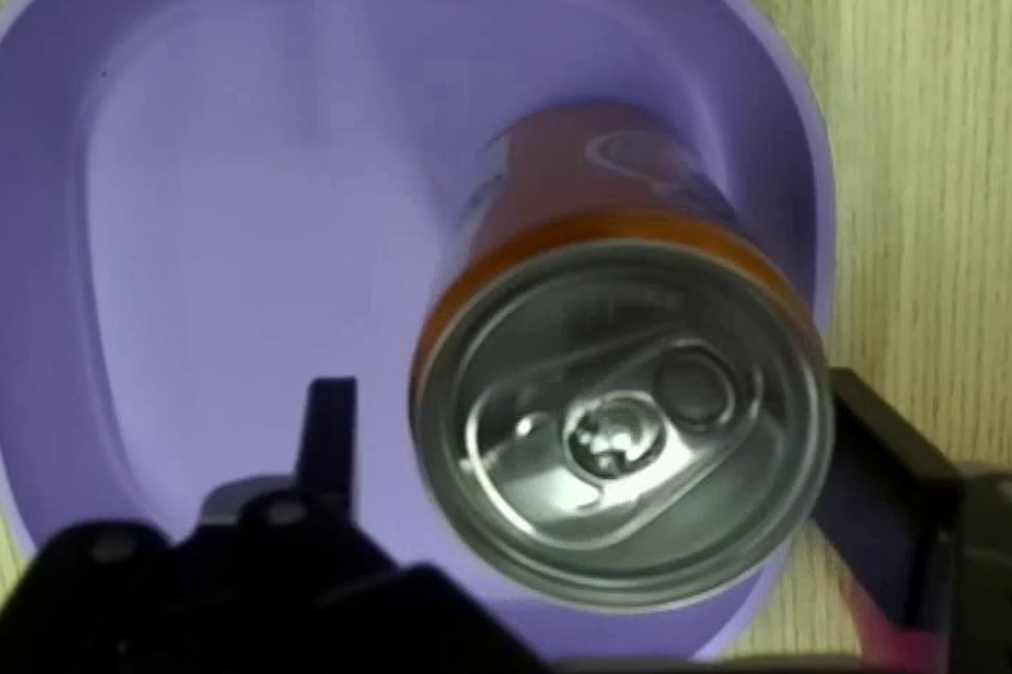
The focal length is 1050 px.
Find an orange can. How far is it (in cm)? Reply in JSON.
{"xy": [617, 373], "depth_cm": 13.7}
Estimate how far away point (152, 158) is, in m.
0.248
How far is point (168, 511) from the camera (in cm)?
28.0
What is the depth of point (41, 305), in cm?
25.2
